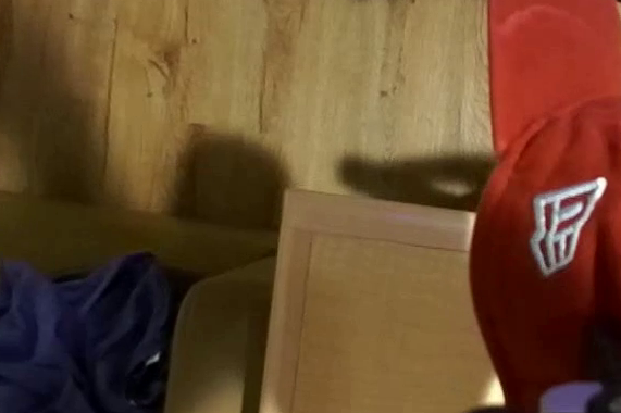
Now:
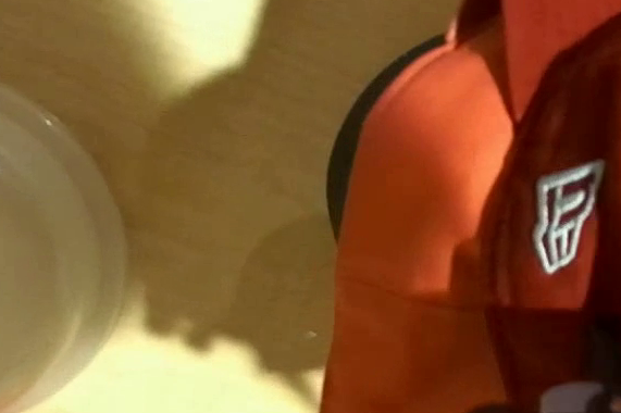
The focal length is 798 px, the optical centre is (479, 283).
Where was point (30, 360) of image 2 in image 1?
out of view
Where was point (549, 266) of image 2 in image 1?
moved
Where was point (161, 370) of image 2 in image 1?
out of view
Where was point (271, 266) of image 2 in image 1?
out of view
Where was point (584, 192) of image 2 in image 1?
moved
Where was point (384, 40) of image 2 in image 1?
out of view
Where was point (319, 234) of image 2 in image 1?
out of view
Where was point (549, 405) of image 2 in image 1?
on the gripper
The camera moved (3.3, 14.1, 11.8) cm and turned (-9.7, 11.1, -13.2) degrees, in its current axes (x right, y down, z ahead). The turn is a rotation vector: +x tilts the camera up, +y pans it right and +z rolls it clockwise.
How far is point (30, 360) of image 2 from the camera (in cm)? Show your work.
In image 1: out of view, so can't triangulate
Depth ~ 42.5 cm
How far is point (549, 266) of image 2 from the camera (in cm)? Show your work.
In image 1: it moved, so can't triangulate
Depth ~ 16.9 cm
